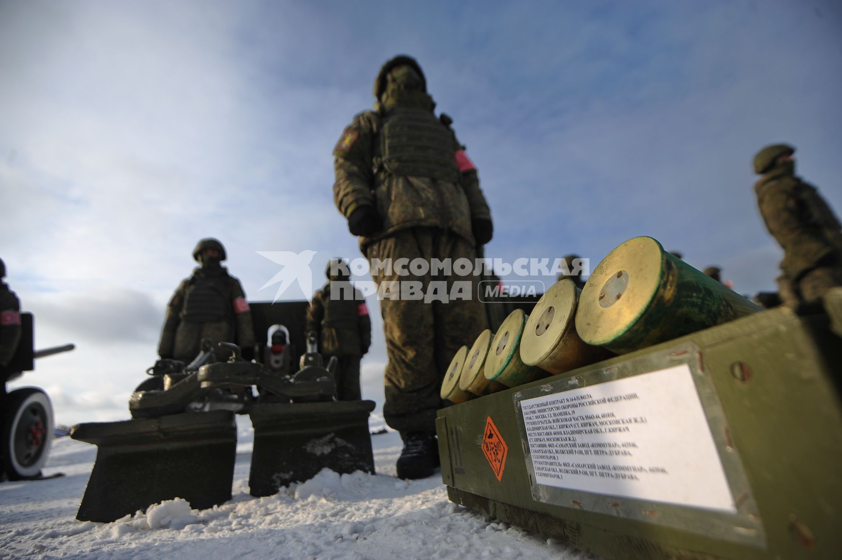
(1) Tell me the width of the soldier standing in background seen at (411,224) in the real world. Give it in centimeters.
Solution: 54.2
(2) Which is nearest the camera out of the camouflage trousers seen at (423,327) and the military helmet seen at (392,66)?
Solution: camouflage trousers
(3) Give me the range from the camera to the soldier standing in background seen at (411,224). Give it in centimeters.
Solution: 203.1
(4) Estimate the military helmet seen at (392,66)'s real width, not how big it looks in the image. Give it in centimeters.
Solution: 24.9
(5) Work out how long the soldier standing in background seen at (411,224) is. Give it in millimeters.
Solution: 1755
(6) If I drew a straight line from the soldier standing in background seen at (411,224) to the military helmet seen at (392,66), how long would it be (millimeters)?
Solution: 1054
